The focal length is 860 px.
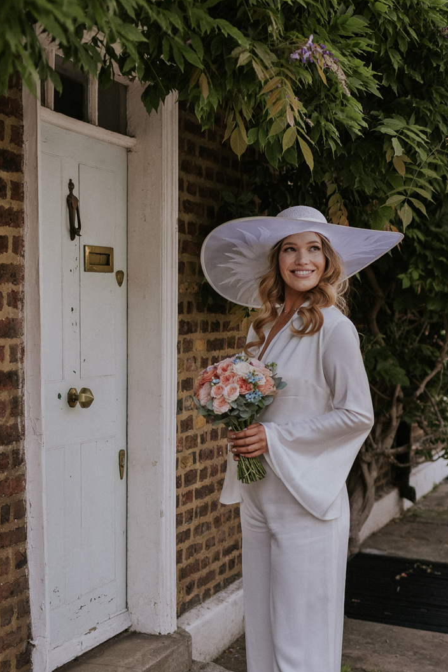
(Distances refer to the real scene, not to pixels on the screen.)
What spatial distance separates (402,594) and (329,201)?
2.91m

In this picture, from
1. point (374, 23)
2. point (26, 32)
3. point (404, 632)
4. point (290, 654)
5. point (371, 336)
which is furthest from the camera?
point (371, 336)

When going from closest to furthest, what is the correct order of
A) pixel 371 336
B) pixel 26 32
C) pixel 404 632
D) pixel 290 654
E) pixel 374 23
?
pixel 26 32 → pixel 290 654 → pixel 374 23 → pixel 404 632 → pixel 371 336

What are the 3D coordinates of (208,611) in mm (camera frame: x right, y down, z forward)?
(-82, 1457, 4489)

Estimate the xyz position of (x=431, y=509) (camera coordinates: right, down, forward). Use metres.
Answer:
(2.01, 1.68, 8.32)

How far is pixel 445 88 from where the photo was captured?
4.18m

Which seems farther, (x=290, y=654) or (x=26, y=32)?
(x=290, y=654)

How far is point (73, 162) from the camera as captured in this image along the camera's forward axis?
12.2 feet

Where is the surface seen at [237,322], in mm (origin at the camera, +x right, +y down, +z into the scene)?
(75, -74, 4772)

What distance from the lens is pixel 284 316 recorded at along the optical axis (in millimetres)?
3180

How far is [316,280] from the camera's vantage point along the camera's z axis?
3.10 metres

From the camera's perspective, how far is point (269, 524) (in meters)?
3.01

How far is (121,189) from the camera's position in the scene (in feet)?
13.4

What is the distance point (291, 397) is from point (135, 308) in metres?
1.32

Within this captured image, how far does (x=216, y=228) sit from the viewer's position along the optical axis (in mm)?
3281

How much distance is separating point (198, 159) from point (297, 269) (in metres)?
1.56

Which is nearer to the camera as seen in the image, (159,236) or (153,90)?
(153,90)

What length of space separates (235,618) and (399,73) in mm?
3014

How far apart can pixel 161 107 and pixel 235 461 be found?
1820 mm

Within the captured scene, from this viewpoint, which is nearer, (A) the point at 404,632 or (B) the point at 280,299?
(B) the point at 280,299

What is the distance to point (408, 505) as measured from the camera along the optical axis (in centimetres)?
822

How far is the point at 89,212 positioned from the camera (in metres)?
3.83

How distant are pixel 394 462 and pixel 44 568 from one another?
13.8ft
